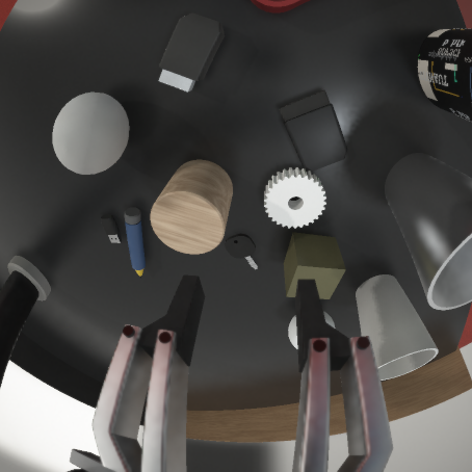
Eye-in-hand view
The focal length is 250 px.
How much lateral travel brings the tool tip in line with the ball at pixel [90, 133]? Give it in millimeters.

94 millimeters left

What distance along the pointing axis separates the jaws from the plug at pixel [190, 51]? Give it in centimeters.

~8.7 centimeters

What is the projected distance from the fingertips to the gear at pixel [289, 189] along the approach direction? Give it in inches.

~3.6 inches

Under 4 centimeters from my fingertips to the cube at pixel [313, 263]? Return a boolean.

false

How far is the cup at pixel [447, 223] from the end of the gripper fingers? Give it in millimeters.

~107 millimeters

